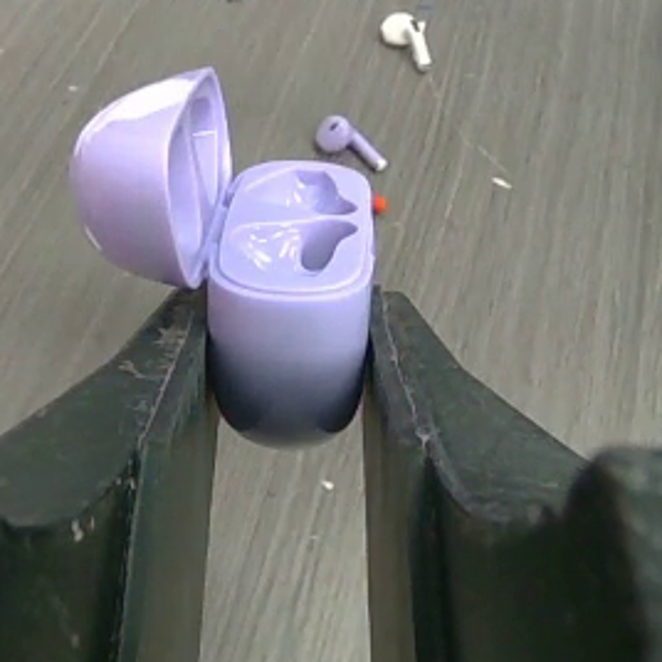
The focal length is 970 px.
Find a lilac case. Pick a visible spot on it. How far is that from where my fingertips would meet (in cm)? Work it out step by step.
Where the fingertips would meet: at (282, 304), depth ≈ 14.9 cm
Lilac case: at (277, 238), depth ≈ 12.0 cm
Ahead = object depth - fingertip depth = 12.0 - 14.9 = -2.9 cm
Right of the fingertips ≈ 0.0 cm
Down from the fingertips ≈ -1.1 cm
Distance = sqrt(ahead^2 + right^2 + down^2) = sqrt((-2.9)^2 + 0.0^2 + (-1.1)^2) = 3.1 cm
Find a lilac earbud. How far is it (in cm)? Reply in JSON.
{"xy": [337, 134], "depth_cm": 41.6}
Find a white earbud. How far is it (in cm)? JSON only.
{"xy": [403, 30], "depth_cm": 46.4}
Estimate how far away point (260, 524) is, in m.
0.318
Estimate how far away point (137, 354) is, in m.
0.110
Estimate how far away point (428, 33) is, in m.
0.476
